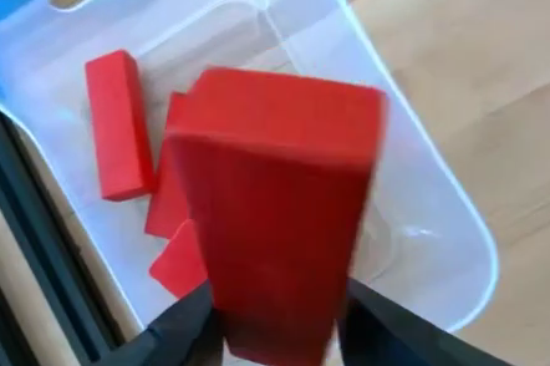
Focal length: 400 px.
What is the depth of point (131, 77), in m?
0.211
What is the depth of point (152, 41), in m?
0.228
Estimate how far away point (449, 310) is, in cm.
22.1
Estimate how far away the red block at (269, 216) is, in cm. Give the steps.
Actual size ~ 2.7 cm
Opposite edges: (187, 200), (357, 234)
Apparent size = sqrt((357 - 187)**2 + (234 - 200)**2) = 173 px
Depth = focal length * actual size / apparent size = 400 * 2.7 / 173 = 6.2 cm
